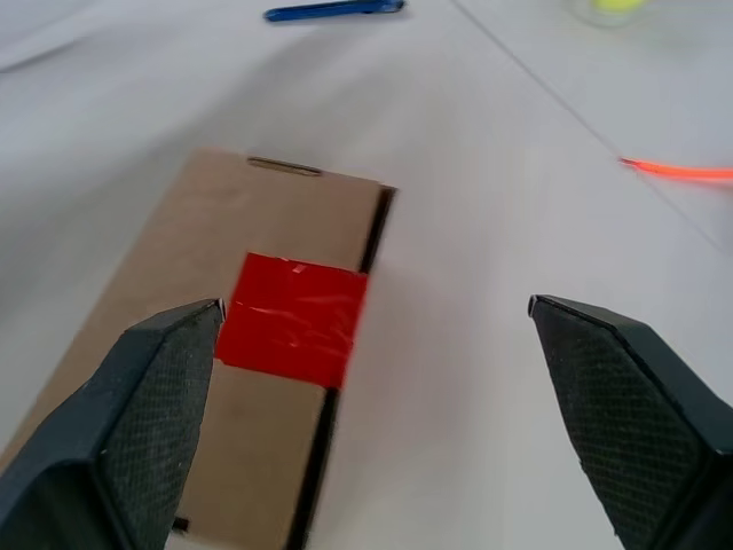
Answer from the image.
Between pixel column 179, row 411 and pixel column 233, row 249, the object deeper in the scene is pixel column 233, row 249.
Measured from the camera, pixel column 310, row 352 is 14.1 cm away.
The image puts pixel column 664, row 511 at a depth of 6.1 cm.
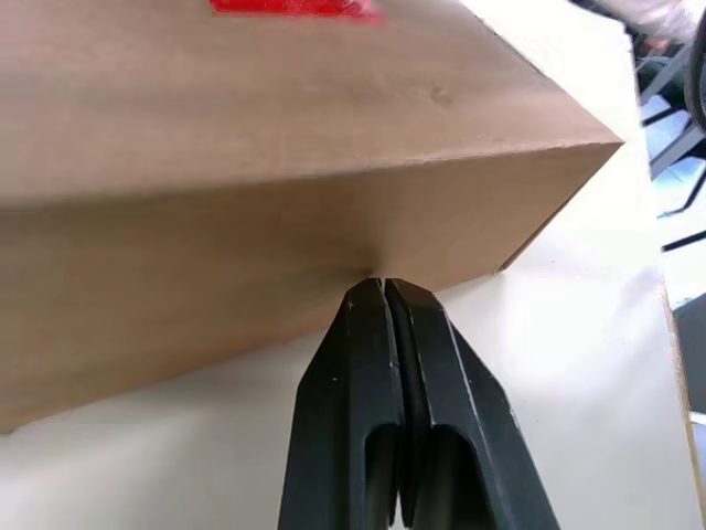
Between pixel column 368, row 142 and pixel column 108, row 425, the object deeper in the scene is pixel column 108, row 425.
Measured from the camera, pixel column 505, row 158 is 8.7 cm away.
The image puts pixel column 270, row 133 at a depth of 6.7 cm.
